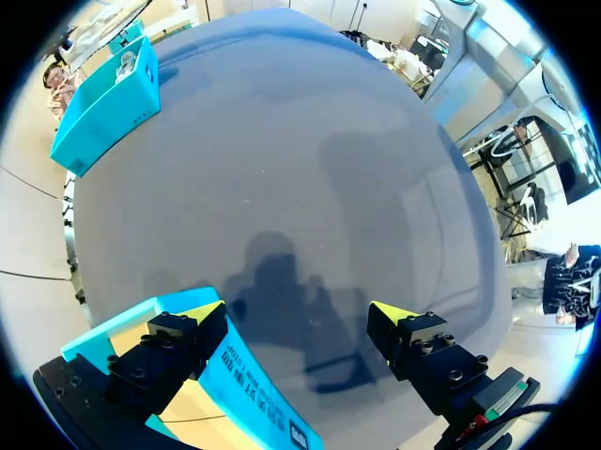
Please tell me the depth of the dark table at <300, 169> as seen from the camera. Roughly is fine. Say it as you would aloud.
Thirty-one centimetres.
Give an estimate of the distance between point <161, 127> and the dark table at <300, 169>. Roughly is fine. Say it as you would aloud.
Thirty-two centimetres.
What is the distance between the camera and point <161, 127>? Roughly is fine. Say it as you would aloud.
Thirty-one centimetres.
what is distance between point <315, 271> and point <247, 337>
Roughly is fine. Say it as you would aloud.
Fourteen centimetres.
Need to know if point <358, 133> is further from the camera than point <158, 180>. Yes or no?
Yes.
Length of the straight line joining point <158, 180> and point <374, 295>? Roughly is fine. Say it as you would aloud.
Forty-two centimetres.
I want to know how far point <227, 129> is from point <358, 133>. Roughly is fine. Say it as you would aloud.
Twenty-five centimetres.
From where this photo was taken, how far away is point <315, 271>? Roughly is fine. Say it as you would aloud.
Twenty-eight centimetres.
